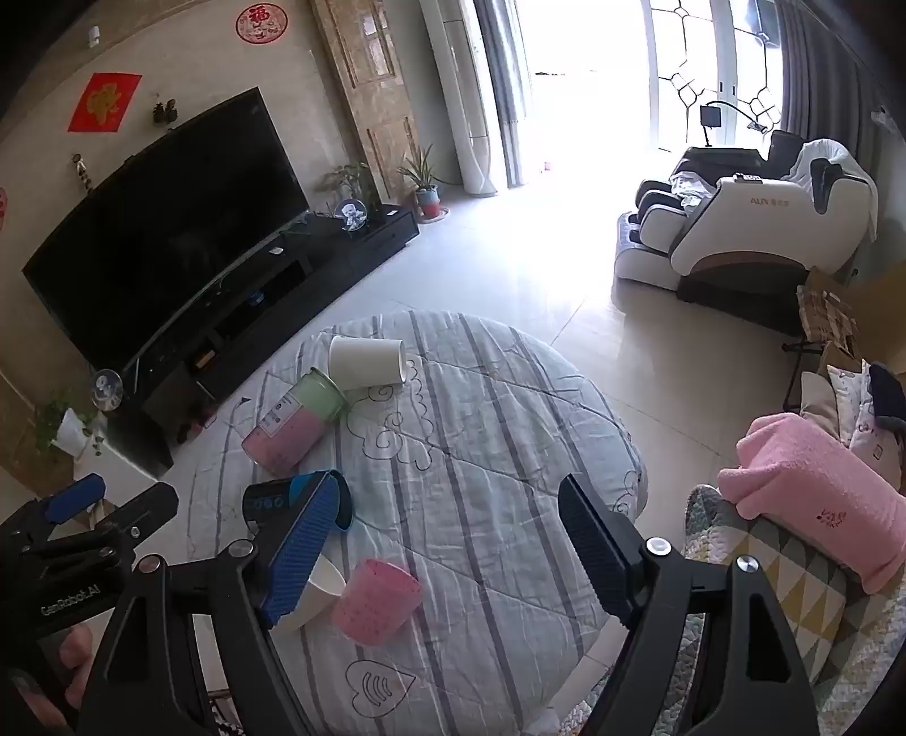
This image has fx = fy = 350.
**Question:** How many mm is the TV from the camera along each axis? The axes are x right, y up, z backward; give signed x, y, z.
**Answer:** (-1197, 876, -1152)

